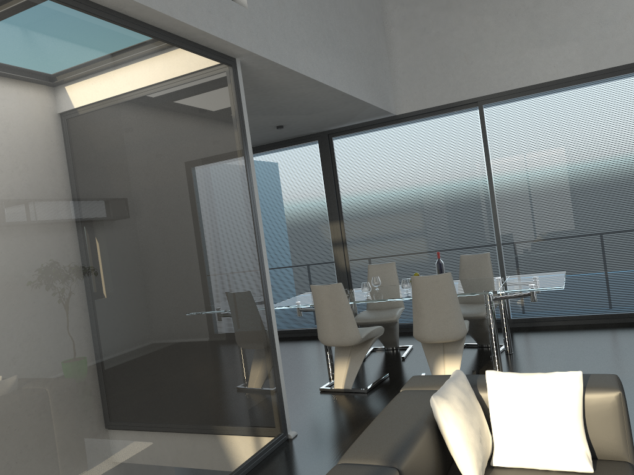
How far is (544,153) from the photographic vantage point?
240 inches

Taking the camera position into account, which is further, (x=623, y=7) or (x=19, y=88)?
(x=623, y=7)

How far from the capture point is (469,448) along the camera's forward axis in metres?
2.07

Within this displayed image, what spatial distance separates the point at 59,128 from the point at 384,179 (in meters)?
4.92

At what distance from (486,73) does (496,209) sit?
5.16ft

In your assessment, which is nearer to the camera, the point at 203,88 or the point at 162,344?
the point at 162,344

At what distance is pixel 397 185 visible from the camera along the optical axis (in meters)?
6.86

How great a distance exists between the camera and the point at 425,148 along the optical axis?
6646 millimetres

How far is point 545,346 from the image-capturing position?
537 cm

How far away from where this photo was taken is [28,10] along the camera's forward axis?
7.78 ft

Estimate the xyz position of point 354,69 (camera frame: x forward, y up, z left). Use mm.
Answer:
(5584, 1709, -381)

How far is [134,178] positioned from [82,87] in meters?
0.50

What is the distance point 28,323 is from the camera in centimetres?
220

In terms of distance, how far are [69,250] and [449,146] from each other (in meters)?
5.04

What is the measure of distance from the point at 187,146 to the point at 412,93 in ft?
13.5

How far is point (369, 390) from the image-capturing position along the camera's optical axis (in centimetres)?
472

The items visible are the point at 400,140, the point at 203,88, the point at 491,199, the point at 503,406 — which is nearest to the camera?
the point at 503,406

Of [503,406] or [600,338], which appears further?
[600,338]

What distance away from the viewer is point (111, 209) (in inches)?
105

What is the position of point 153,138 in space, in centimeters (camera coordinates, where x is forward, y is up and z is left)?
(299, 54, 89)

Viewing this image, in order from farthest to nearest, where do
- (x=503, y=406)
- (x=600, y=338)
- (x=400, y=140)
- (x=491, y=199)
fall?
(x=400, y=140), (x=491, y=199), (x=600, y=338), (x=503, y=406)

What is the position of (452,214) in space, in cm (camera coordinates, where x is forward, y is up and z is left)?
(660, 28, -163)

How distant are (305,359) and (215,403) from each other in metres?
3.04
